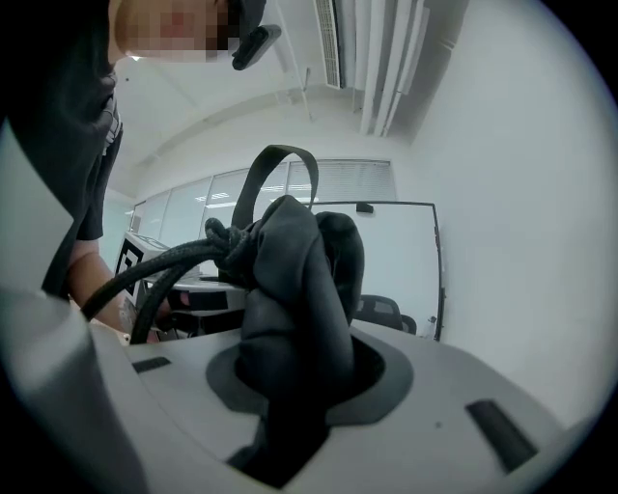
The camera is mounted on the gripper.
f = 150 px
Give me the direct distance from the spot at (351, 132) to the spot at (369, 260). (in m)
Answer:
Estimated: 1.550 meters.
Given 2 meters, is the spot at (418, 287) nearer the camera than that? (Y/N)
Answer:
Y
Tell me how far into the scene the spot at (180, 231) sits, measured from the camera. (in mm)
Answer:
The depth is 1703 millimeters.
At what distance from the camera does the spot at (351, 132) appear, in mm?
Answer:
Maybe 1438 millimeters.
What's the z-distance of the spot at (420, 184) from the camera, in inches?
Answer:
Roughly 47.8 inches from the viewpoint.
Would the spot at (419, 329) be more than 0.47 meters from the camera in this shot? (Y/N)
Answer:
Y
